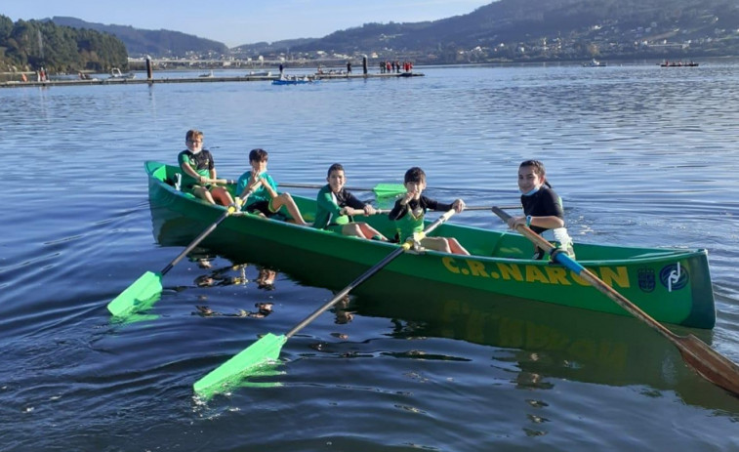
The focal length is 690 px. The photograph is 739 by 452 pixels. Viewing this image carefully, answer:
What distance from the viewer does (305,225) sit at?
33.3ft

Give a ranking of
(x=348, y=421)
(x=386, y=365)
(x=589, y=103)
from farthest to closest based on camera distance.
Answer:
(x=589, y=103), (x=386, y=365), (x=348, y=421)

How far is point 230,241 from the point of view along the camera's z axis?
1127cm

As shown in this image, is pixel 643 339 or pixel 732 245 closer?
pixel 643 339

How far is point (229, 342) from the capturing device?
708 centimetres

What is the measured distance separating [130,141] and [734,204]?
20609mm

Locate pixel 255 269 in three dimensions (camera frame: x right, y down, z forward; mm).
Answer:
(-1639, 630, 9859)

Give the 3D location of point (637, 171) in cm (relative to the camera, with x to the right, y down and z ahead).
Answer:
(619, -126, 1585)

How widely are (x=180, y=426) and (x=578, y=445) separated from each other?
3.02 metres

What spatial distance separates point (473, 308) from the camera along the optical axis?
8039 mm

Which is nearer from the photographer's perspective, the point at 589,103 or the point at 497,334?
the point at 497,334

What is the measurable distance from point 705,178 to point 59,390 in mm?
13405

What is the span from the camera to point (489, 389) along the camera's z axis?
596cm

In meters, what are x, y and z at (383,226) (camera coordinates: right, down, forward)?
(0.21, 0.02, 10.70)

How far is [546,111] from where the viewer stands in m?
32.6

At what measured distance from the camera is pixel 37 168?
64.0 feet

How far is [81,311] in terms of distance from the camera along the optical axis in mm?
8023

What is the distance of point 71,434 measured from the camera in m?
5.20

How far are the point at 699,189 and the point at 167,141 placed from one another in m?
18.5

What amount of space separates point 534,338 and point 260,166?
520 cm

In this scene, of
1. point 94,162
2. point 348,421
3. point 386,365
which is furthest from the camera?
point 94,162

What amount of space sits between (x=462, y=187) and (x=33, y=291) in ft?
29.8

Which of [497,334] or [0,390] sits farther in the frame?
[497,334]
